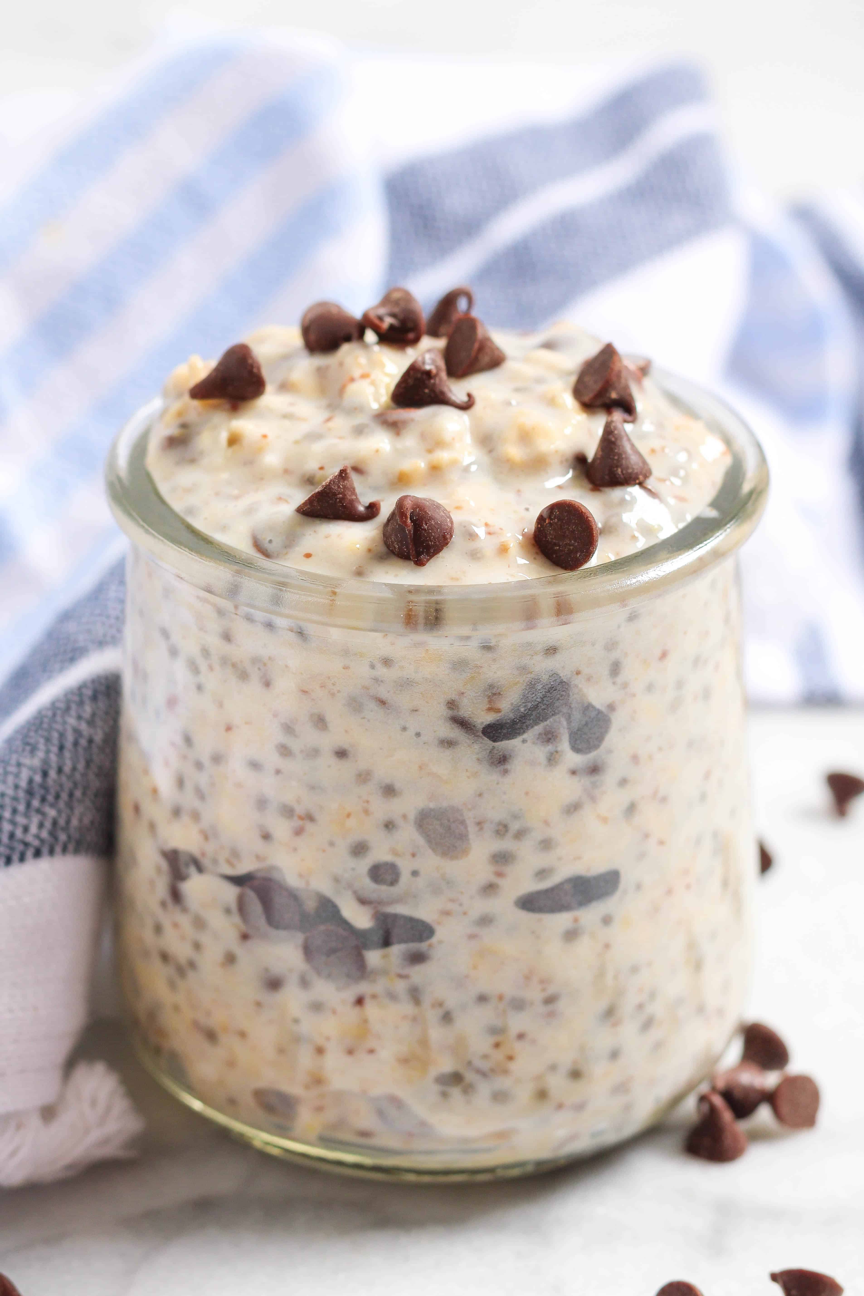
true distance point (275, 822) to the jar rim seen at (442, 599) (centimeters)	3.6
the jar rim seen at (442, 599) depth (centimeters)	25.5
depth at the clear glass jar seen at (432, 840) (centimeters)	26.7
